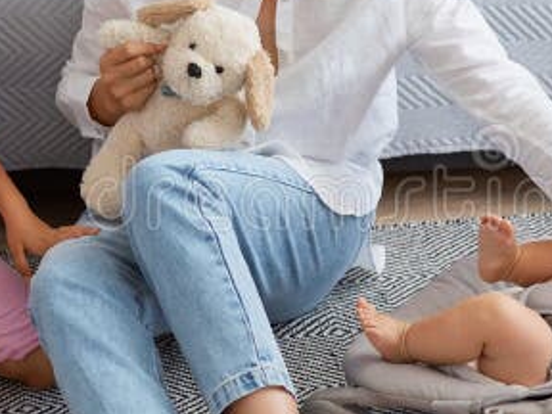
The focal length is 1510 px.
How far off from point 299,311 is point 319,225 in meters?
0.22

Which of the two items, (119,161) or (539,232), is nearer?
(119,161)

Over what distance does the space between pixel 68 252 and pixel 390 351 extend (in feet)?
1.24

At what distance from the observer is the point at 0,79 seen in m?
2.27

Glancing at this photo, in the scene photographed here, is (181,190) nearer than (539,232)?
Yes

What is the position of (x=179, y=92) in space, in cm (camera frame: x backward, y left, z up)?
(-175, 11, 13)

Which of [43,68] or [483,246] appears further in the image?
[43,68]

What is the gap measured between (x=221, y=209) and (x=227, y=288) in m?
0.10

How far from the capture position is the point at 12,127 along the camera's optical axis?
7.54ft

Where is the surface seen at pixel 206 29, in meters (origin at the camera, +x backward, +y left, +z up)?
(-1.73, 0.08, 0.20)

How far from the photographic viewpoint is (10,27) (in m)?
2.24

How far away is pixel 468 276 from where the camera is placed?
1.87 m

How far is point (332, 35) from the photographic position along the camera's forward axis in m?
1.82

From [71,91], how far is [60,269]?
338 mm

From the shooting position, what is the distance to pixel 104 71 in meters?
1.81

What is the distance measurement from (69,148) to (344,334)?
56cm

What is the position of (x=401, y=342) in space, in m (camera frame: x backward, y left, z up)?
(-1.70, -0.14, -0.15)

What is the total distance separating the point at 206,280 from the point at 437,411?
0.28 metres

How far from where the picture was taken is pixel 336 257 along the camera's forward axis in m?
1.91

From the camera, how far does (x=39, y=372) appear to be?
76.8 inches

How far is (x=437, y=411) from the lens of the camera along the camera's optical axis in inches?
63.0
